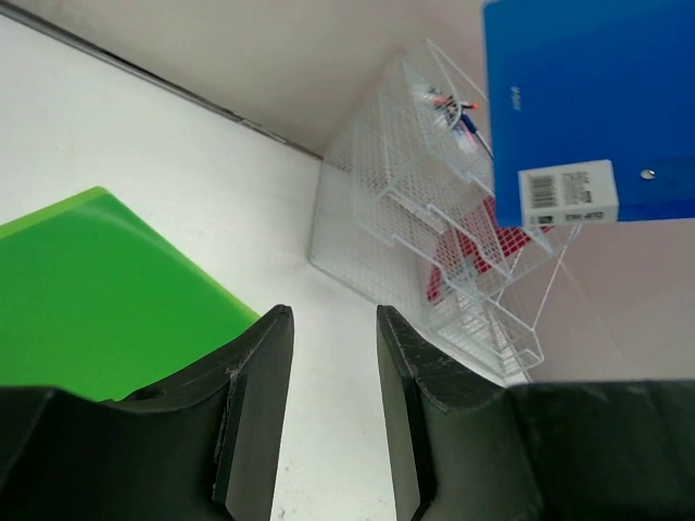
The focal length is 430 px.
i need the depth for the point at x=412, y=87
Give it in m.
0.534 metres.
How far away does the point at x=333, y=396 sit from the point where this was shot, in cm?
43.1 centimetres.
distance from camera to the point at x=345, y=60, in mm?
638 millimetres.
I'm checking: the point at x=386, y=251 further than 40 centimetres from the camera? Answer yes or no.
Yes.
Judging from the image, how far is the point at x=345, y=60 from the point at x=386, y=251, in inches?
11.7 inches.
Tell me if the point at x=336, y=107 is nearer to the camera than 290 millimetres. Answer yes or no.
No.
